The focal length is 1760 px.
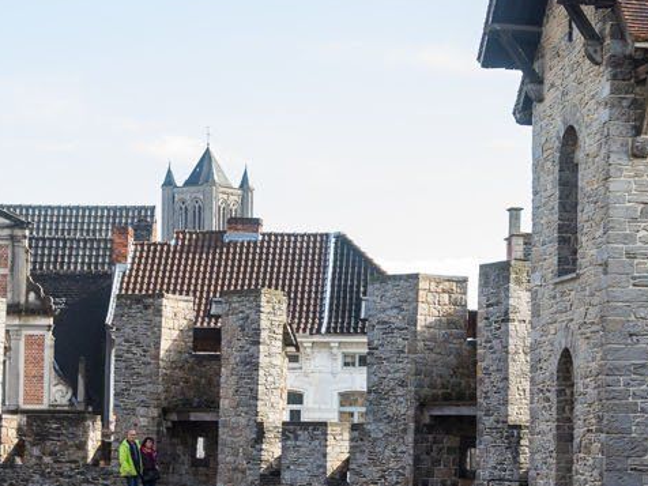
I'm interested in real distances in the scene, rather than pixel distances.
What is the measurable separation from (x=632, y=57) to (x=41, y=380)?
23.0 meters

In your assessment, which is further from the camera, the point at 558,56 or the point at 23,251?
the point at 23,251

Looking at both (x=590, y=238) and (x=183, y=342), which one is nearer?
(x=590, y=238)

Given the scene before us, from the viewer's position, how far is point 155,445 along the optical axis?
85.3 ft

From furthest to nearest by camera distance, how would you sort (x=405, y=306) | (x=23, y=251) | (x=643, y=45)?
(x=23, y=251), (x=405, y=306), (x=643, y=45)

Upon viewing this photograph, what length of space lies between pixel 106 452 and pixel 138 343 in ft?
5.67

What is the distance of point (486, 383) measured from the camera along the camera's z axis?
74.0 feet

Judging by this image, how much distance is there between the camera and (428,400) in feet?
76.5

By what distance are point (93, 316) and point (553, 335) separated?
25.8 m

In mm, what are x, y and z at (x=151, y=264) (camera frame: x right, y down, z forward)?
(-4144, 532, 42443)

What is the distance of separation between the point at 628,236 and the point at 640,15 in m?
2.00

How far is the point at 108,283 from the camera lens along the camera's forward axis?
43653mm

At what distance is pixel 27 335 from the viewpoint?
37188 mm

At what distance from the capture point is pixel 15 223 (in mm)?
38570

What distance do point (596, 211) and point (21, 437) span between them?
12591 mm

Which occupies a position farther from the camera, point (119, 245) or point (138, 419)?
point (119, 245)

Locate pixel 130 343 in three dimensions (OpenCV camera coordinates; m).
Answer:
(-2.90, 1.51, 26.31)

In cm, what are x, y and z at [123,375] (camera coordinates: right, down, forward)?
(-298, 196, 2603)

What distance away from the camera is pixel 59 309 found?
43163 mm

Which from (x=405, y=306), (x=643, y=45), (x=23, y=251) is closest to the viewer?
(x=643, y=45)

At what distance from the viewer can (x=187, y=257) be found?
42.7m

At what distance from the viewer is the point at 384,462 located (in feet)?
77.4

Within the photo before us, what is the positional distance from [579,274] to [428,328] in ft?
21.4
